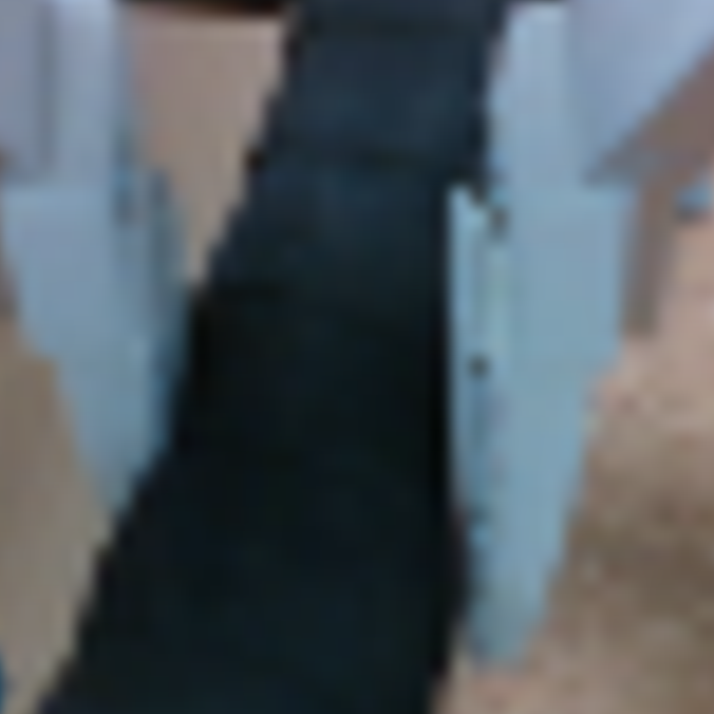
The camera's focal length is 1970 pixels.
Q: Find the real distance, not the image one, between the point at column 46, row 403 and the point at column 610, row 516.
A: 4.7 inches
Q: Which one is closer to the lens, the point at column 46, row 403 or the point at column 667, row 497, in this image?
A: the point at column 46, row 403
Q: Work out how far the point at column 28, row 385 is from the camera's viewpoint.
A: 10.4 inches
Q: What's the 3D distance the point at column 667, row 497 to the point at column 216, row 140?
A: 3.9 inches
Q: How far off is the point at column 178, row 84 from whoever took this picture?
A: 12.9 inches
Q: Looking at this photo, what's the depth of the point at column 685, row 591?
A: 13.1 inches
Q: What's the camera depth reading for the point at column 216, row 140?
A: 13.4 inches
